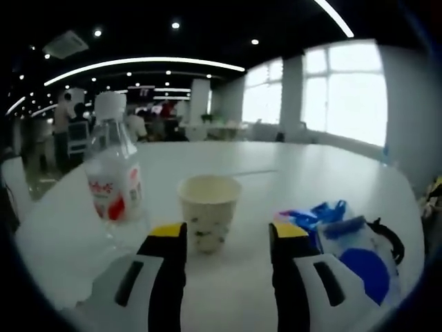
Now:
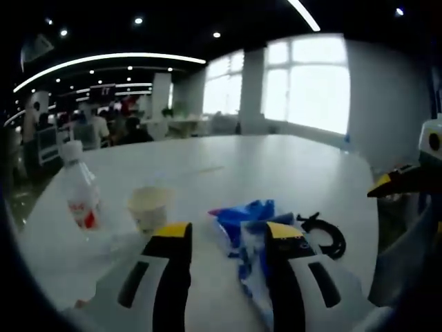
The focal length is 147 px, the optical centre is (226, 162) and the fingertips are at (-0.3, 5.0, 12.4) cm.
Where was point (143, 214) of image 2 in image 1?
[208, 209]
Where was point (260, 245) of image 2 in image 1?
[339, 250]
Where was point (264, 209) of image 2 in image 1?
[335, 213]
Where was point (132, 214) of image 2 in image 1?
[184, 208]
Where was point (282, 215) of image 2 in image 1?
[351, 219]
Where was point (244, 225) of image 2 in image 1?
[320, 229]
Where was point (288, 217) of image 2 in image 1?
[357, 221]
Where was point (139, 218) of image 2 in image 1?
[198, 215]
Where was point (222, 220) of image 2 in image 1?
[299, 222]
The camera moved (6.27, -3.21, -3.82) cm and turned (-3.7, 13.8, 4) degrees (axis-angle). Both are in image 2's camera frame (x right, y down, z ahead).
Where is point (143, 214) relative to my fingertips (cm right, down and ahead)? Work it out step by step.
Match in image 1: (208, 209)
Lens distortion: too large to triangulate
Depth ≈ 16.6 cm
Right of the camera ≈ -11.2 cm
Down from the camera ≈ 7.1 cm
From the fingertips = (right, down, depth) - fingertips = (-11.2, 7.1, 16.6) - (-0.3, 5.0, 12.4) = (-10.9, 2.1, 4.2) cm
Between the fingers? no
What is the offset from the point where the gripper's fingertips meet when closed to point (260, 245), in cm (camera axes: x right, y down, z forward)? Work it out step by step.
Match in image 1: (339, 250)
Lens distortion: too large to triangulate
Depth ≈ 19.6 cm
Right of the camera ≈ 5.2 cm
Down from the camera ≈ 12.9 cm
From the fingertips = (right, down, depth) - fingertips = (5.2, 12.9, 19.6) - (-0.3, 5.0, 12.4) = (5.5, 7.9, 7.2) cm
Between the fingers? no
